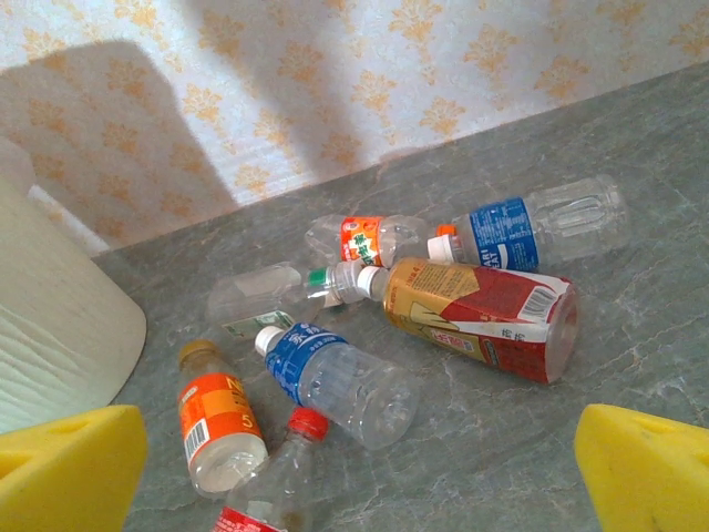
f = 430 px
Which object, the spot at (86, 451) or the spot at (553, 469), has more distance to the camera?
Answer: the spot at (553, 469)
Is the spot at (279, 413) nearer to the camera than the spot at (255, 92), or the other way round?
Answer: the spot at (279, 413)
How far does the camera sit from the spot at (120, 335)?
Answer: 50.0 centimeters
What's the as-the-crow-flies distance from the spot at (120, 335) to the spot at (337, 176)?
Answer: 34.6 centimeters
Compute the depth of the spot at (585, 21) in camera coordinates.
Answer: 46.7 centimeters
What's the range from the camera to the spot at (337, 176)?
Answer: 62.5 centimeters
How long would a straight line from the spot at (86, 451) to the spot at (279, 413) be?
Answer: 33.4 centimeters
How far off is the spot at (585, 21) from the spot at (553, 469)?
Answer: 45.4 centimeters
